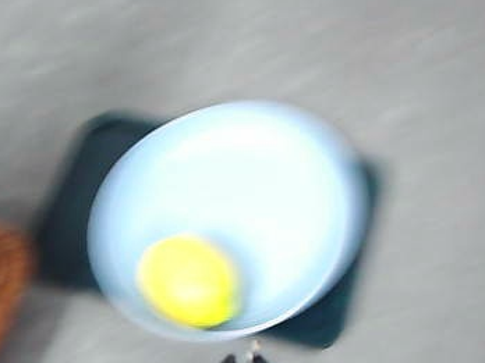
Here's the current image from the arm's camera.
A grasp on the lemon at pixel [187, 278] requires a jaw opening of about 7.1 cm.
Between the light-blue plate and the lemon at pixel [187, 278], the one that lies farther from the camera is the light-blue plate.
